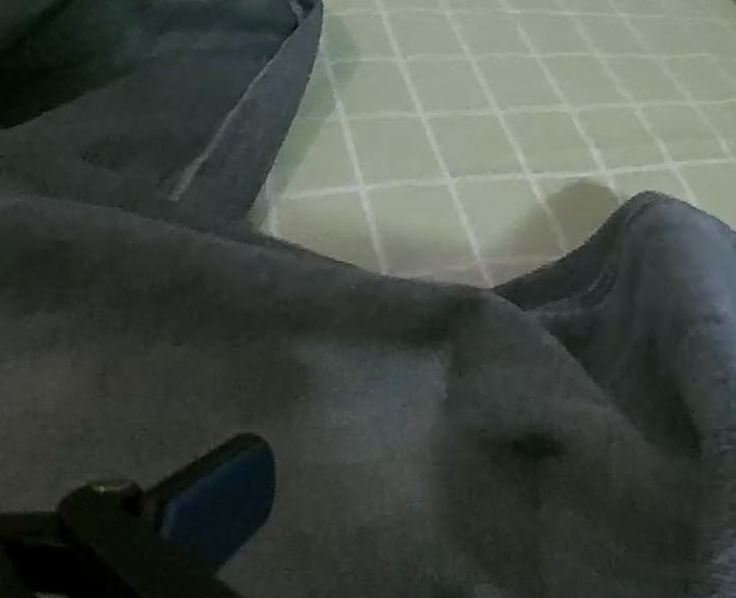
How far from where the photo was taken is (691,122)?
0.367 metres

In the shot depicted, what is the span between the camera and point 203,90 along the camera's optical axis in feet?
1.108

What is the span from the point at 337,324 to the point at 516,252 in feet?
0.306

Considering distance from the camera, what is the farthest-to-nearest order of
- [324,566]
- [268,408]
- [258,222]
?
1. [258,222]
2. [268,408]
3. [324,566]

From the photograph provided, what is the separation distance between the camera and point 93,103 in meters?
0.330

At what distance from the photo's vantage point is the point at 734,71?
40.5 centimetres

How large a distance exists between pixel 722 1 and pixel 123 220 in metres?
0.421

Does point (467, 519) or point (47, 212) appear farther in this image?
point (47, 212)

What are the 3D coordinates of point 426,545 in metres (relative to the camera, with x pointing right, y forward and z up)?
(0.014, 0.206, -0.067)

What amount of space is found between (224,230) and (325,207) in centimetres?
4.8

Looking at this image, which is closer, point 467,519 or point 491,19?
point 467,519

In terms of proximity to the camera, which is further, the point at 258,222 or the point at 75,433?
the point at 258,222

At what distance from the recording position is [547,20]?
0.416 m

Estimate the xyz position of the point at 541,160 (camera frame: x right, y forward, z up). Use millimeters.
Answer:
(76, 337, 62)

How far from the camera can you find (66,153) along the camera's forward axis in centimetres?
30.1

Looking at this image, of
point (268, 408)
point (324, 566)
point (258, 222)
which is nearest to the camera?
point (324, 566)

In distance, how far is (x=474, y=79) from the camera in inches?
14.61

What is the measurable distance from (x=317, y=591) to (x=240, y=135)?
190mm

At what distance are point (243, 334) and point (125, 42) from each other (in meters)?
0.180

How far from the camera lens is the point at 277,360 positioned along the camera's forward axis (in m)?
0.238

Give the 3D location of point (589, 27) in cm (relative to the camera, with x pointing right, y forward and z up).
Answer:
(12.4, 41.6, 15.6)

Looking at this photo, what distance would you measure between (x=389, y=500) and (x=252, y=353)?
62 millimetres

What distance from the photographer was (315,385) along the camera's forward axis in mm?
234
